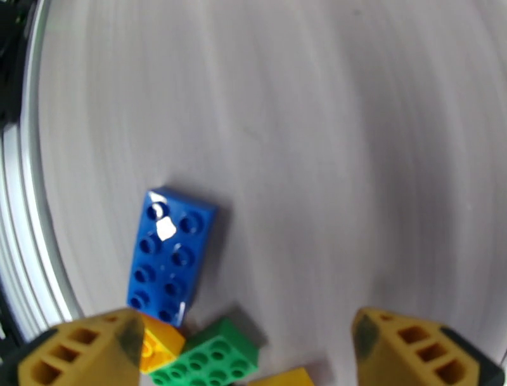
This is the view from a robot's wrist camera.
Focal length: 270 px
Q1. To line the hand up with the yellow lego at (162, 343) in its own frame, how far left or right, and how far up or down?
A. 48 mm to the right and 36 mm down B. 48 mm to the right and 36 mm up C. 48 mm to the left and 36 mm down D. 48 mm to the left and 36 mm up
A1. C

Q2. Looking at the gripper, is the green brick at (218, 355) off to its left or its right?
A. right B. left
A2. B

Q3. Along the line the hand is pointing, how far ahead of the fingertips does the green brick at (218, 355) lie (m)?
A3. 0.009 m

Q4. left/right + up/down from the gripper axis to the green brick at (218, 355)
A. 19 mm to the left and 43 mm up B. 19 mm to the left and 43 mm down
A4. B

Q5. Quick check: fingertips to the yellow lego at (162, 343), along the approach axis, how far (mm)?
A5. 9 mm

